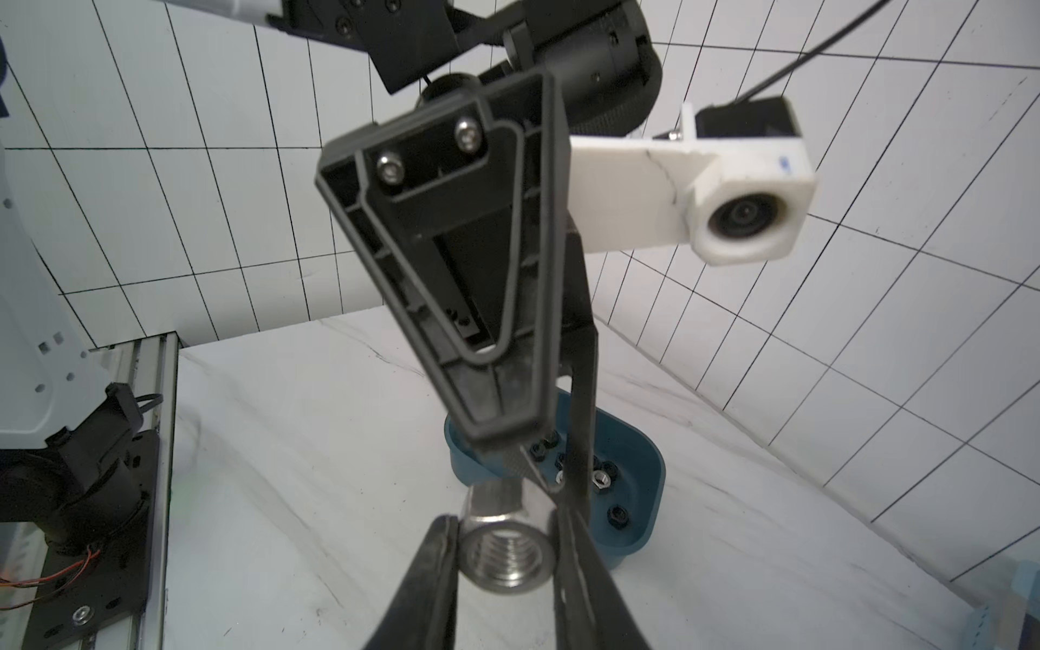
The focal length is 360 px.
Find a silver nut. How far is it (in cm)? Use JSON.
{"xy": [509, 553], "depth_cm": 9.1}
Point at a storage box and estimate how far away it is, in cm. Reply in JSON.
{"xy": [638, 467], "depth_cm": 46.9}
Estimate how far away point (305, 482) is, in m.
0.418
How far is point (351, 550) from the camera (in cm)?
36.8
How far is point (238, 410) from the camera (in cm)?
48.5
